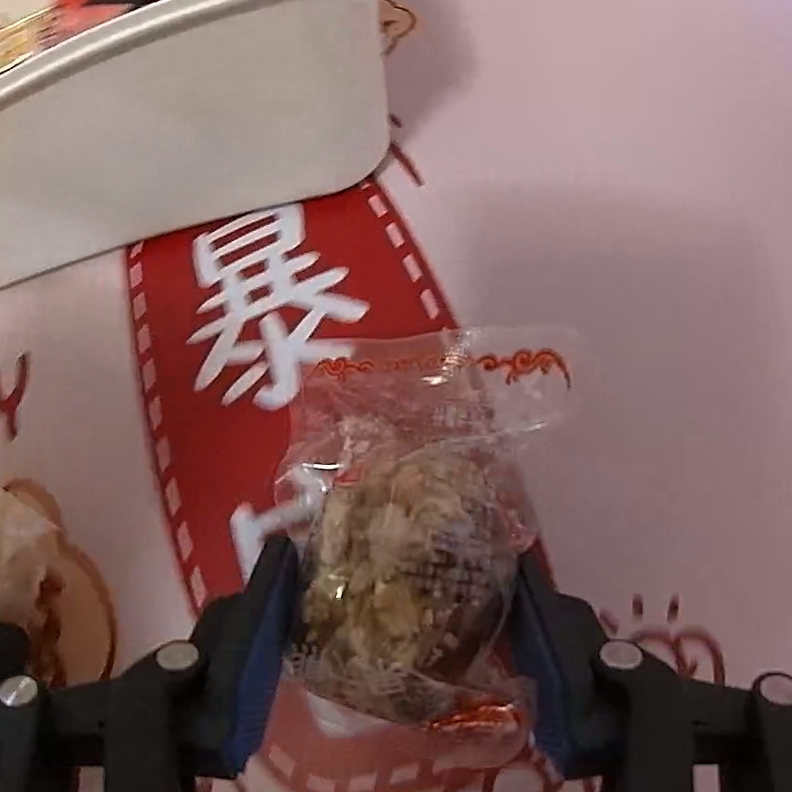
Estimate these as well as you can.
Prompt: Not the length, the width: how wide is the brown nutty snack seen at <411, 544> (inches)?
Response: I'd estimate 1.6 inches.

